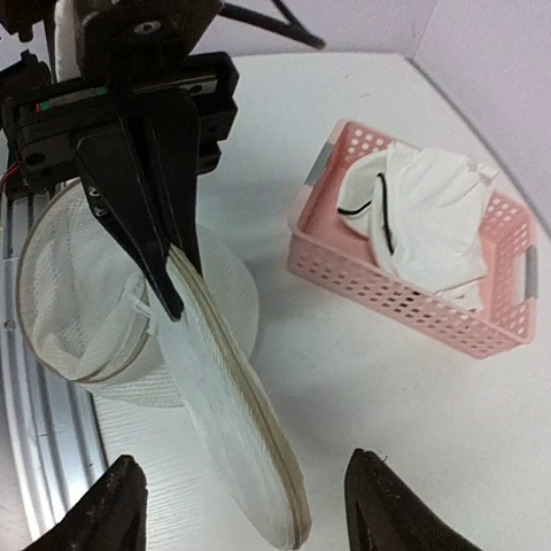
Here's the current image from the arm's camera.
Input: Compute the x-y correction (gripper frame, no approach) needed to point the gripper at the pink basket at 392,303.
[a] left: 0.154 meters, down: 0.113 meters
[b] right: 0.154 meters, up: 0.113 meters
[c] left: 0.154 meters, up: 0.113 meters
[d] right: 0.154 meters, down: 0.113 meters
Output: [d]
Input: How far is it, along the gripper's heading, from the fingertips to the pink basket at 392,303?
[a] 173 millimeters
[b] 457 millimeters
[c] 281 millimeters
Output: [c]
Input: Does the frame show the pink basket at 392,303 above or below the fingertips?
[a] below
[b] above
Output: [b]
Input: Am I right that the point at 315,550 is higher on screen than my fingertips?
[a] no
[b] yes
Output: [a]
